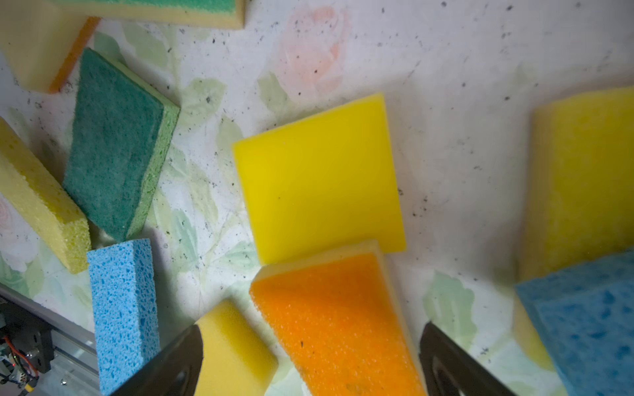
<question>Could you estimate how much farther the point at 229,279 is from the camera than the bright yellow sponge at 319,178? (in cm) Number only.</question>
<answer>6.3</answer>
<question>Could you estimate how much farther the point at 226,315 is from the camera than the point at 470,342? (in cm) Number only.</question>
<answer>3.8</answer>
<question>Could you estimate how much farther the point at 235,199 is from the camera than the orange sponge at 336,318? (in cm) Number only.</question>
<answer>5.4</answer>
<question>Which of the point at 179,94 and the point at 186,291 is at the front, depth-wise?</question>
<answer>point at 179,94</answer>
<question>What is the distance between the camera and the point at 199,178? (in cm) Number only.</question>
<answer>16.7</answer>
<question>Report the point-to-point distance between the point at 186,291 and the bright yellow sponge at 319,178. (in cm) Number only.</question>
<answer>16.0</answer>
